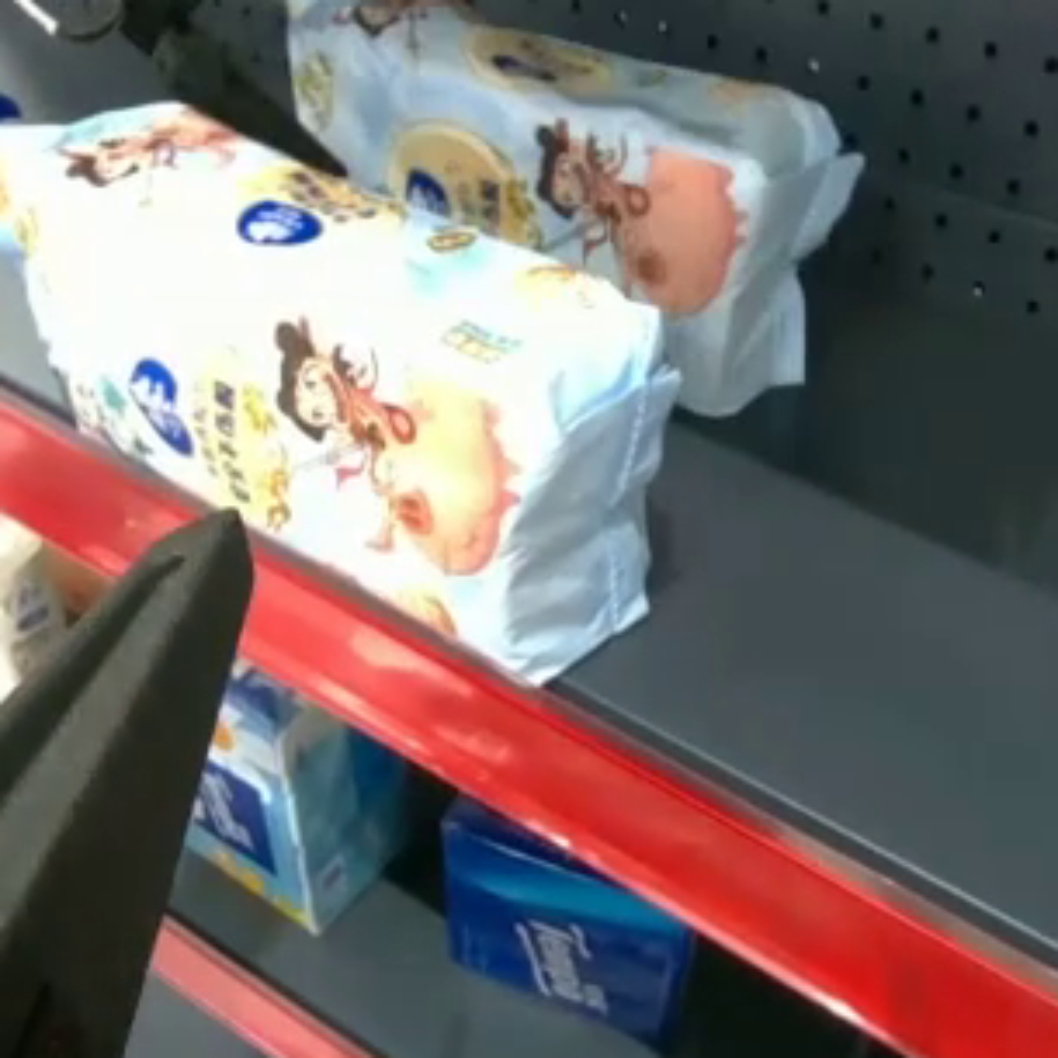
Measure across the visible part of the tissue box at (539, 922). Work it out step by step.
Actual size ≈ 14.9 cm
Edge pixels: (446, 871), (677, 999)
Size in pixels = √((677 - 446)² + (999 - 871)²) = 264 px
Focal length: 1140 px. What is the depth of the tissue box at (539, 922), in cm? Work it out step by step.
Depth = focal length · actual size / size in pixels = 1140 · 14.9 / 264 = 64.3 cm
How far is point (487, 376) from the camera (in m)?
0.275
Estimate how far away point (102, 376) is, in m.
0.368
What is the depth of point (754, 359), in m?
0.437
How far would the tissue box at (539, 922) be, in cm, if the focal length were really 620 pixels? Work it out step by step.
Depth = focal length · actual size / size in pixels = 620 · 14.9 / 264 = 35.0 cm
